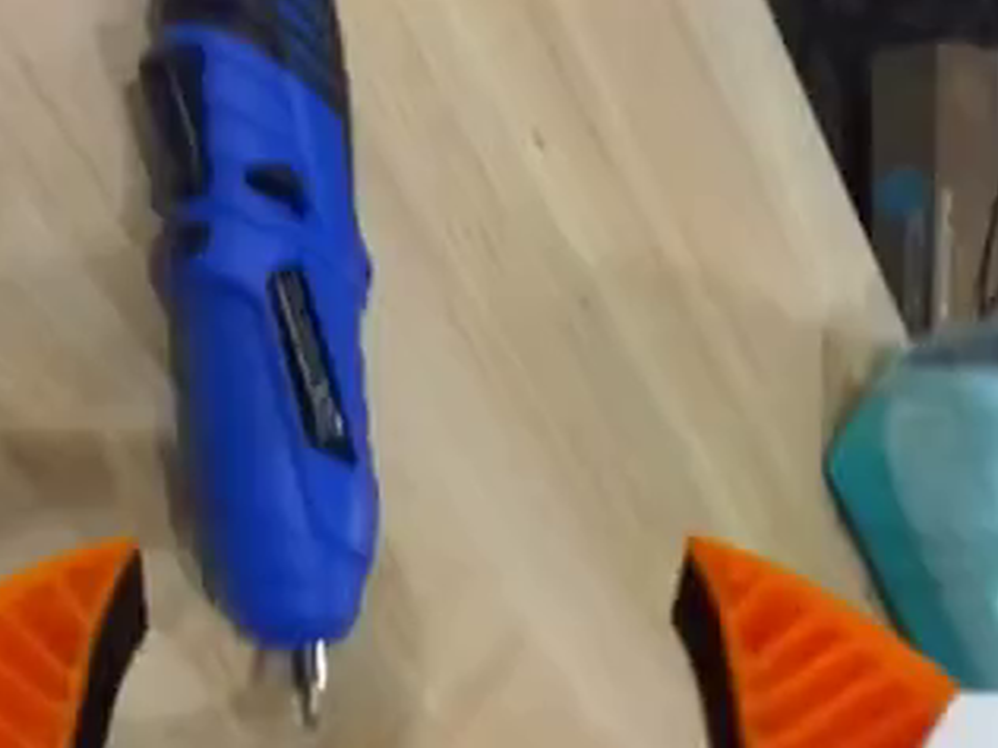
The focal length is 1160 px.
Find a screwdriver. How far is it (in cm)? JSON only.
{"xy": [263, 273], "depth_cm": 17.7}
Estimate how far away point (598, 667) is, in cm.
26.4
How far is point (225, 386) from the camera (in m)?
0.18
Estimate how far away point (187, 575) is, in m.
0.20
